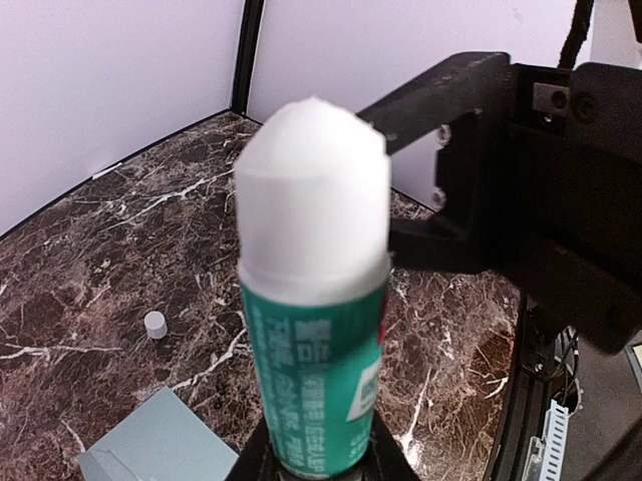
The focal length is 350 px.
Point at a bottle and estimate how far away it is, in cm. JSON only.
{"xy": [313, 170], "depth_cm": 4.2}
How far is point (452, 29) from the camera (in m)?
0.478
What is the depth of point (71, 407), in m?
0.263
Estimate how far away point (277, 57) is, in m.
0.685
